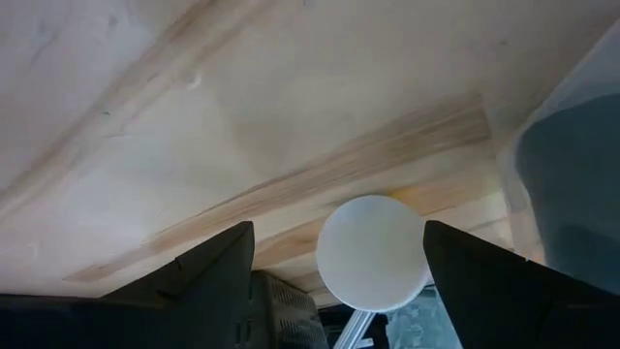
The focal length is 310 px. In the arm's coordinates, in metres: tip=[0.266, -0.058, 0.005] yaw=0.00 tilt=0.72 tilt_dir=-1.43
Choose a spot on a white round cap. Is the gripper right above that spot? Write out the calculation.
White round cap: at (373, 252)
Where the gripper would land: (332, 180)
Offset right in the image ≈ 0.013 m
Offset up in the image ≈ -0.016 m
Image right, in the arm's axes = (cos(yaw), sin(yaw)) = (cos(0.00), sin(0.00)) = (1.000, 0.000)
Image up, in the arm's axes = (-sin(yaw), cos(yaw)) = (0.000, 1.000)
Move = offset right · image right + offset up · image up = 0.013 · (1.000, 0.000) + (-0.016) · (0.000, 1.000) = (0.013, -0.016) m
New position = tip + move = (0.266, -0.058) + (0.013, -0.016) = (0.279, -0.074) m
Length of the move = √(0.013² + (-0.016)²) = 0.021 m
Lined up (within 0.02 m)? 0.021 ≥ 0.02, so no
